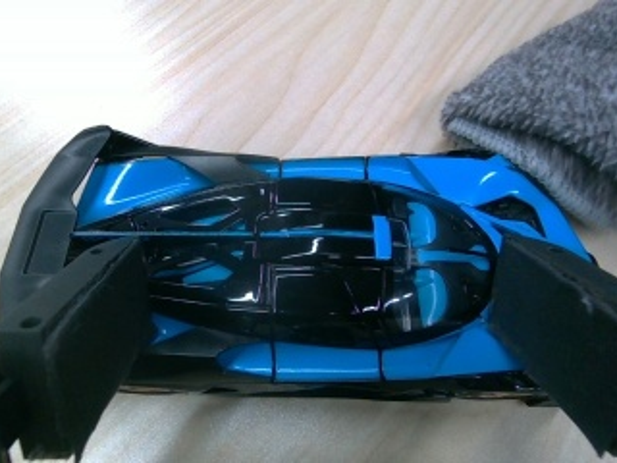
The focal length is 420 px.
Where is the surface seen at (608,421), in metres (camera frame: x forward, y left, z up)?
(0.066, -0.045, -0.029)

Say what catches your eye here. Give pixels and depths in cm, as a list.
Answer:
- cloth [583,107]: 13.3 cm

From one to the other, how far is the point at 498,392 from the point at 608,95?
10.5 cm

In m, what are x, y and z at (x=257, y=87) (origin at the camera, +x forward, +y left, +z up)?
(0.173, 0.021, 0.060)

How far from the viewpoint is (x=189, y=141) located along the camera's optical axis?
6.24 inches

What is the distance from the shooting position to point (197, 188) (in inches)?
3.67

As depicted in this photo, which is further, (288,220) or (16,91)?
(16,91)

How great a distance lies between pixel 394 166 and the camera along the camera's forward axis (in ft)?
0.343

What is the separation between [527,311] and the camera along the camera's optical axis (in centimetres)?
8.3

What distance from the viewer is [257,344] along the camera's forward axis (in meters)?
0.087

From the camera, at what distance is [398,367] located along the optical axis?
0.088 meters

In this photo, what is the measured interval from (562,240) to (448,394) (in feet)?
0.152

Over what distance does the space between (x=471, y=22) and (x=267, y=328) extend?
0.178 metres

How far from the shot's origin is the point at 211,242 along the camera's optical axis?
0.089m

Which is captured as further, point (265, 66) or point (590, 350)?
point (265, 66)

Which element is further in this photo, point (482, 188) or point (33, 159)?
point (33, 159)

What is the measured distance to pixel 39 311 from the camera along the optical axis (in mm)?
59

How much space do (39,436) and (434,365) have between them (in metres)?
0.073
